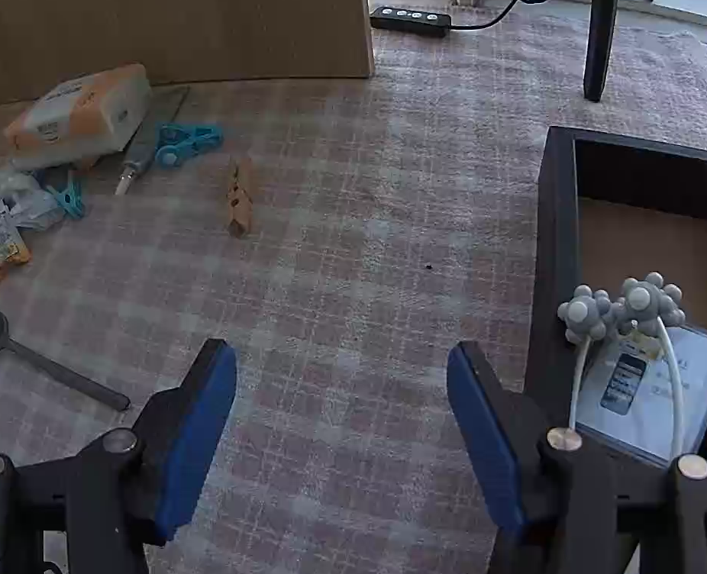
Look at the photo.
[request] With the surface at x=185, y=531 as zero, what's the depth of the surface at x=156, y=258? Answer in a sentence.
[reply] Subtracting the depth of the surface at x=185, y=531 from that of the surface at x=156, y=258 gives 7.5 centimetres.
[request] With the surface at x=584, y=221 as zero, what's the depth of the surface at x=156, y=236? Answer in a sentence.
[reply] Subtracting the depth of the surface at x=584, y=221 from that of the surface at x=156, y=236 gives 4.5 centimetres.
[request] With the surface at x=63, y=454 as zero, what's the depth of the surface at x=155, y=230? Answer in a sentence.
[reply] Subtracting the depth of the surface at x=63, y=454 from that of the surface at x=155, y=230 gives 6.0 centimetres.
